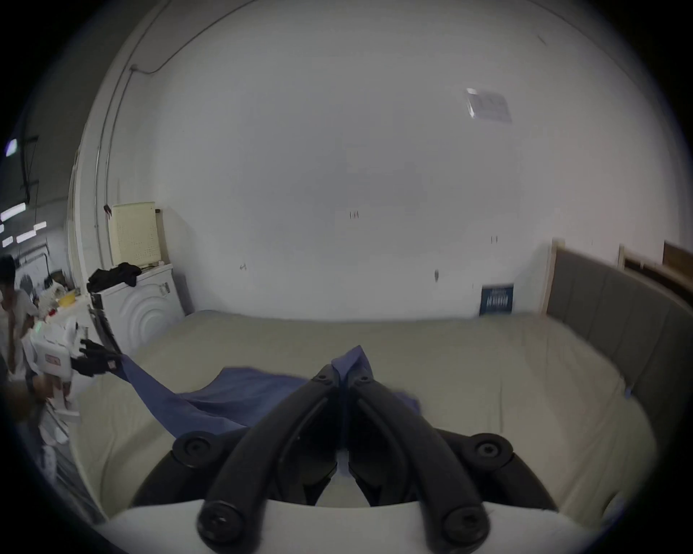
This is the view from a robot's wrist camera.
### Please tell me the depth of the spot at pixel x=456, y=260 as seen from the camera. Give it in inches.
31.3 inches

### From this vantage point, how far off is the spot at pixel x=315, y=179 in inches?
32.8 inches

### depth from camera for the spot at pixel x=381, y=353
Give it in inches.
25.5 inches

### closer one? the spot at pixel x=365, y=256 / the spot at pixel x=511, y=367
the spot at pixel x=511, y=367

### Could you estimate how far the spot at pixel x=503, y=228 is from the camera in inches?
27.6 inches

